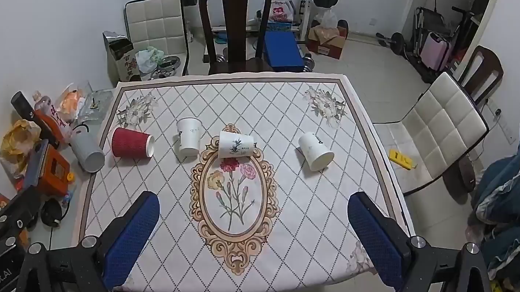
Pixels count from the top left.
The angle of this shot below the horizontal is 56 degrees.
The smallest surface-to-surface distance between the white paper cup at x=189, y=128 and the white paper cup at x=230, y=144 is 0.054 m.
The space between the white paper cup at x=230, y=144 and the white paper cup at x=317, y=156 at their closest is 0.122 m.
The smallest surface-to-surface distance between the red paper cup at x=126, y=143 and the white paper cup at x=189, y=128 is 0.073 m.
